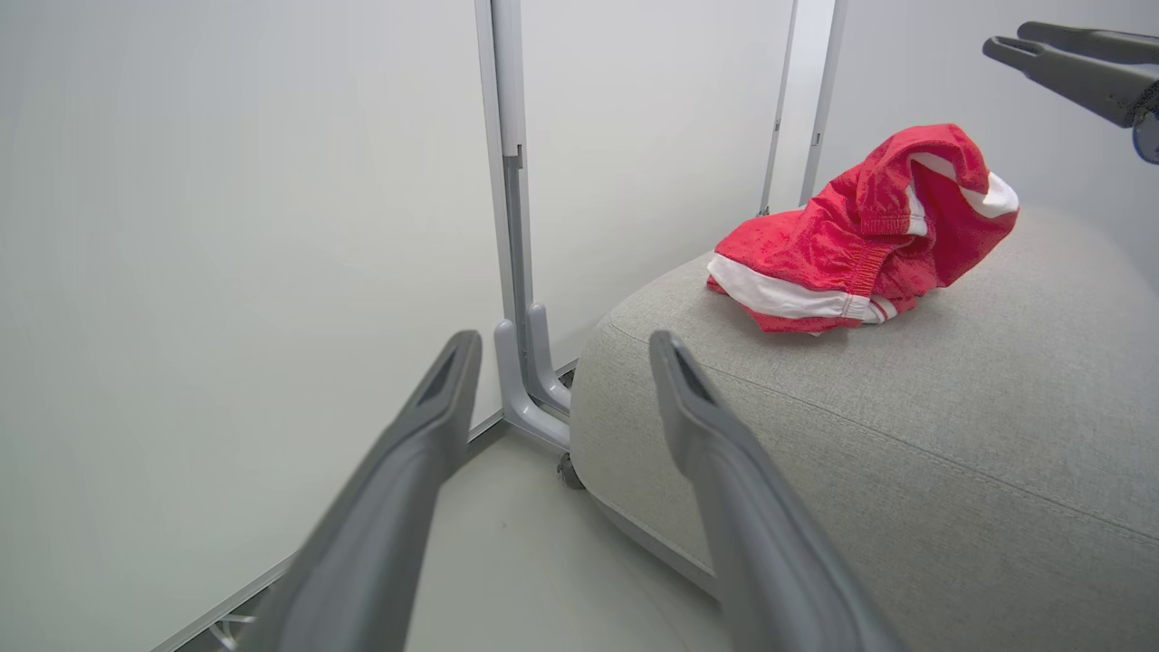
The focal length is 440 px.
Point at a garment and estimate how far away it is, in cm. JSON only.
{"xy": [827, 265], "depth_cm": 36.7}
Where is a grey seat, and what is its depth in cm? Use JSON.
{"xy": [955, 422], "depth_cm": 30.2}
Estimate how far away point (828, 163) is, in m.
1.281
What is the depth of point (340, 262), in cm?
47.8
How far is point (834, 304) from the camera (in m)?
0.357
